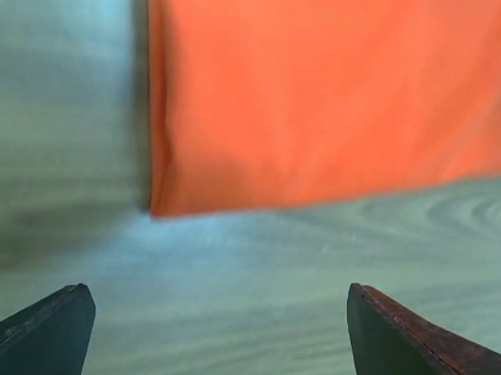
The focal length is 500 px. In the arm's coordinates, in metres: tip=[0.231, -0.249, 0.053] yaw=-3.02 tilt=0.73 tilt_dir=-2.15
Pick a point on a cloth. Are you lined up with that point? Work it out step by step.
Cloth: pixel (339, 61)
Going straight down, the gripper lands at: (163, 249)
Error right in the picture ≈ 0.064 m
Error up in the picture ≈ 0.065 m
Picture right, in the arm's axes = (cos(yaw), sin(yaw)) = (cos(-3.02), sin(-3.02)) = (-0.993, -0.121)
Picture up, in the arm's axes = (-sin(yaw), cos(yaw)) = (0.121, -0.993)
Move = error right × picture right + error up × picture up = 0.064 × (-0.993, -0.121) + 0.065 × (0.121, -0.993) = (-0.056, -0.072) m
Target = tip + move = (0.231, -0.249) + (-0.056, -0.072) = (0.175, -0.321) m
Length of the move = √((-0.056)² + (-0.072)²) = 0.091 m
Lined up (within 0.02 m)? 0.091 ≥ 0.02, so no
